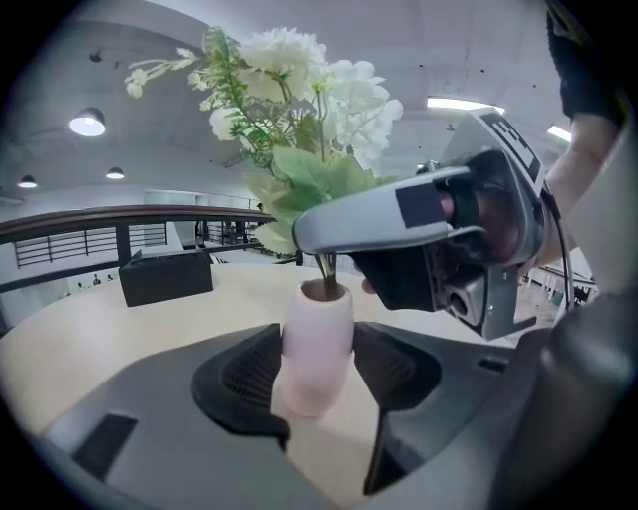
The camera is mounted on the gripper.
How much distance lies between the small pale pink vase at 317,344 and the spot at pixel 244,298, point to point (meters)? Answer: 0.286 meters
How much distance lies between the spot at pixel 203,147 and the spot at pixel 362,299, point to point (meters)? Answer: 5.231 meters
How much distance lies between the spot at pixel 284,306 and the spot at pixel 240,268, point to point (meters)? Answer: 0.303 meters
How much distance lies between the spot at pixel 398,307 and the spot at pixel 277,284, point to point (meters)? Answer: 0.339 meters
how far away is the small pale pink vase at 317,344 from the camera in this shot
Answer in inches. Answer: 3.2 inches
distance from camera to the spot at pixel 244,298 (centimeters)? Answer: 31.0 centimeters
